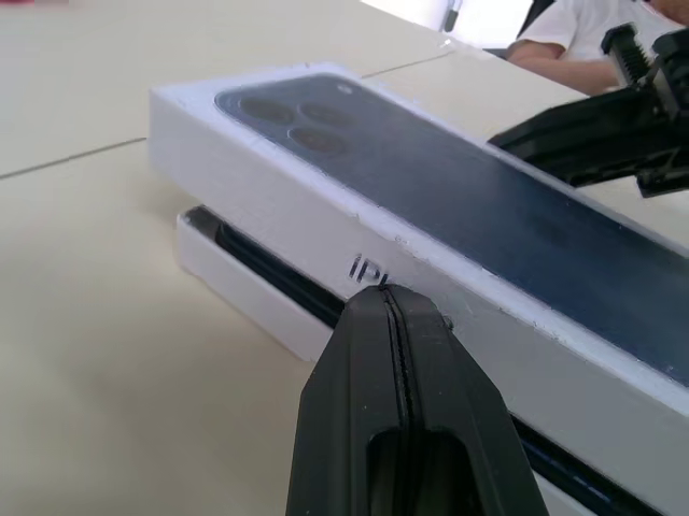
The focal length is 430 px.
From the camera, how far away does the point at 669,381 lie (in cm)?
8.7

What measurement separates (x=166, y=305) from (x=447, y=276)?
91 mm

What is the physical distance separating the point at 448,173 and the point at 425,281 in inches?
2.24

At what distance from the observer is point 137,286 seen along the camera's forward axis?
0.137m

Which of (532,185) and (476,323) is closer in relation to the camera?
(476,323)

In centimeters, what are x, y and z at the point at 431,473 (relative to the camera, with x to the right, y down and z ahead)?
(1.2, 3.0, 6.0)

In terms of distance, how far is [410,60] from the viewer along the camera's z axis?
0.453 m

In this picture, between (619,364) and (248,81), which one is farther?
(248,81)

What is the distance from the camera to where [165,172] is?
13.1cm

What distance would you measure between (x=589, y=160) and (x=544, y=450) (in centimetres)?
11.6

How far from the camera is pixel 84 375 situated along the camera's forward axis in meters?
0.111

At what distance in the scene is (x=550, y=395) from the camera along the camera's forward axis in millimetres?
92

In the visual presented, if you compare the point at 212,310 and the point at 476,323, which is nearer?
the point at 476,323

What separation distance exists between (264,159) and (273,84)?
0.057m

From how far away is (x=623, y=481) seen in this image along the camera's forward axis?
9.0 cm

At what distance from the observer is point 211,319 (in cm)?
13.6

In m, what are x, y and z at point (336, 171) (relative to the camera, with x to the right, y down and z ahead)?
(-0.002, -0.024, 0.112)

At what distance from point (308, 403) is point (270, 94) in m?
0.110

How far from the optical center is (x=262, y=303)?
131 mm

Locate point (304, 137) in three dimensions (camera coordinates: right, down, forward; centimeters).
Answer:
(-1.2, -3.6, 12.3)

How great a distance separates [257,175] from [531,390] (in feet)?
0.273
